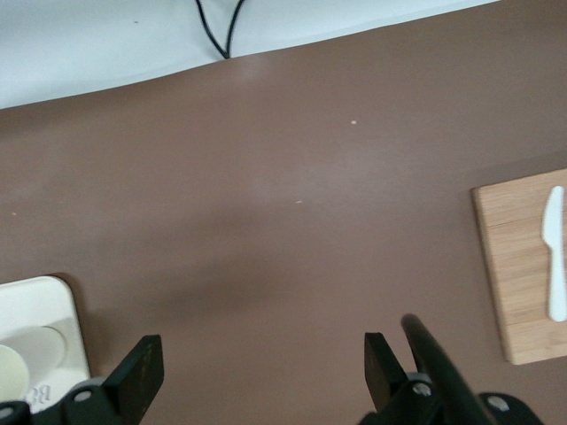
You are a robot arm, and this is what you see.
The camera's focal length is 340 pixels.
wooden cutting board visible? Yes
